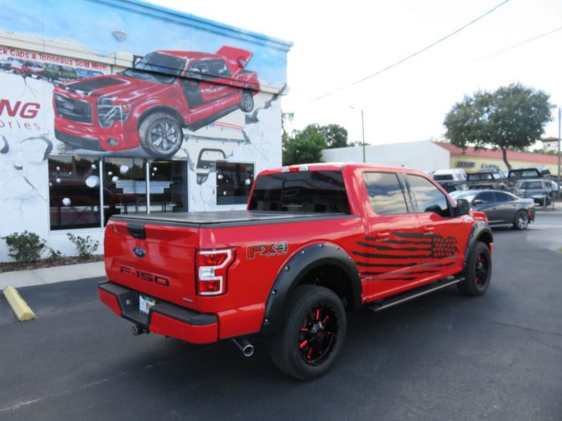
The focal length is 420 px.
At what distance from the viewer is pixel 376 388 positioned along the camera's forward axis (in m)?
3.41

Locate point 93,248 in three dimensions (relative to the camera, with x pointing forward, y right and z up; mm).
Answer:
(9508, -4242, -872)

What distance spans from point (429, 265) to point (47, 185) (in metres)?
8.10

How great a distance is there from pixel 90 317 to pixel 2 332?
0.95m

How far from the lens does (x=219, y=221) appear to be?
3.04 metres

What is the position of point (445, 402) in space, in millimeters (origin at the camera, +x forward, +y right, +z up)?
(3168, 1238, -1453)

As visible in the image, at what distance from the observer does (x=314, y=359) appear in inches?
142

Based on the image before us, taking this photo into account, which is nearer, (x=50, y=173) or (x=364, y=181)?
(x=364, y=181)

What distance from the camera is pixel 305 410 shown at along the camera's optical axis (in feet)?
10.1

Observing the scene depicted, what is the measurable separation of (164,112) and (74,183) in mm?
2786

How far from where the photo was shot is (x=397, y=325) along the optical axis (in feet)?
16.1

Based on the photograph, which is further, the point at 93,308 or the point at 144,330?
the point at 93,308

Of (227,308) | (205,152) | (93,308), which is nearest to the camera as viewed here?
(227,308)

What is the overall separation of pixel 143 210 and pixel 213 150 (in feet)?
8.37

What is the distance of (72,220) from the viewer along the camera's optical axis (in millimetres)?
9617

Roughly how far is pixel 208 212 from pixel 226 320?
6.51ft

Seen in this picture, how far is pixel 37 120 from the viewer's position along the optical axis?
354 inches

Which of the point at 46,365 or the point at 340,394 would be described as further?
the point at 46,365

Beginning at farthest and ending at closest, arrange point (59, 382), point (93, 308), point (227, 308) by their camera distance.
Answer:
point (93, 308)
point (59, 382)
point (227, 308)

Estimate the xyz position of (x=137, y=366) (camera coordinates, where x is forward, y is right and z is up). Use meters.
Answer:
(3.91, -1.33, -1.45)

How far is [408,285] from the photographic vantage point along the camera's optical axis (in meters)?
4.68

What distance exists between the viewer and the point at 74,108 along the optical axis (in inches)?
372

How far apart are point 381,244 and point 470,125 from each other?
37994 mm
